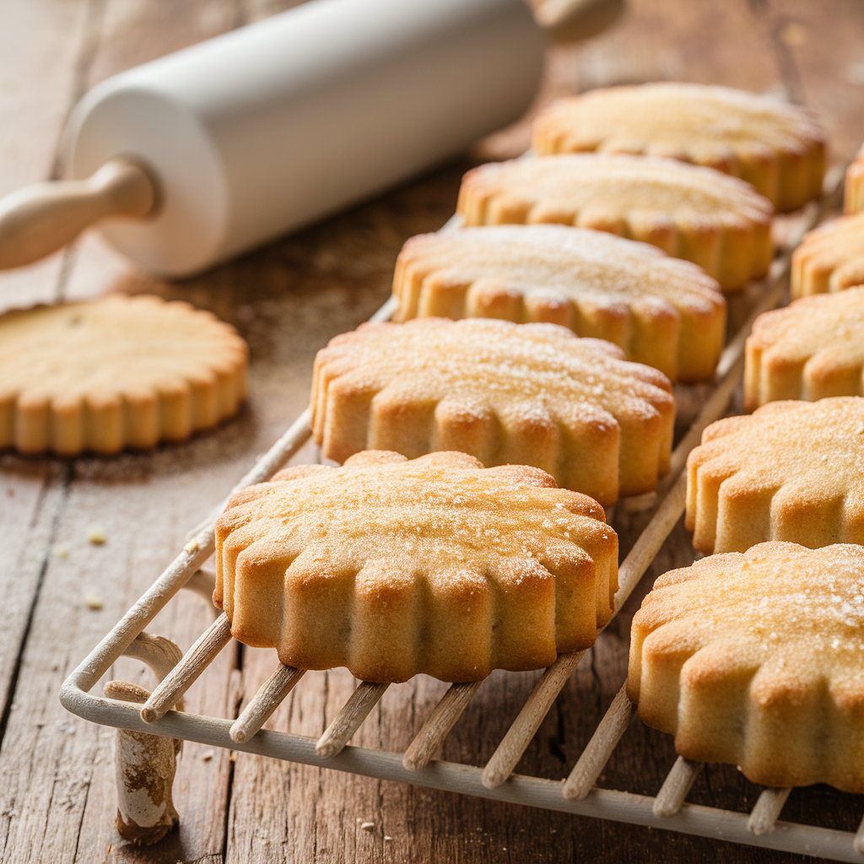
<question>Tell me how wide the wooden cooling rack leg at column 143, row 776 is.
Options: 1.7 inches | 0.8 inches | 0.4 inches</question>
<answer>0.4 inches</answer>
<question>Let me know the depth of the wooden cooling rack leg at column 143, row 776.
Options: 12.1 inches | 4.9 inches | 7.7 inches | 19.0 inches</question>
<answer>12.1 inches</answer>
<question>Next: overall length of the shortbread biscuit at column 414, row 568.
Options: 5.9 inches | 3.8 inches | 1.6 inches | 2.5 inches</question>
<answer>2.5 inches</answer>
